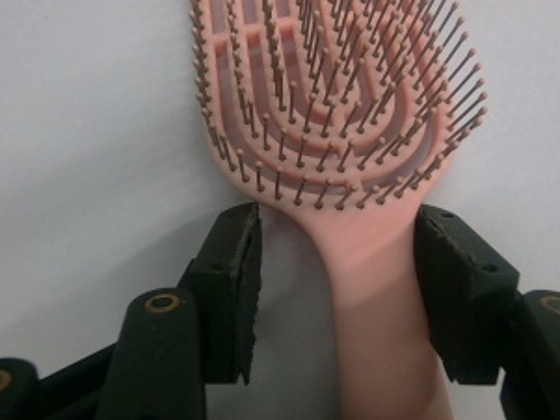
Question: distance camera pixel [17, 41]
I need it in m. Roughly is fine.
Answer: 0.13 meters or so.

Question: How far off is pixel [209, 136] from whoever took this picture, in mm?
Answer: Depth: 99 millimeters.

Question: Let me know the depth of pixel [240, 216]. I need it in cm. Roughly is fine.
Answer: Somewhere near 9 centimeters.

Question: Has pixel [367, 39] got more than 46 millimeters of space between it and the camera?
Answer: Yes

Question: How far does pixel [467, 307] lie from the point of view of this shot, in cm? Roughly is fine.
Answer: Its depth is about 7 centimeters.

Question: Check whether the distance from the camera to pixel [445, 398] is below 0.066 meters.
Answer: No

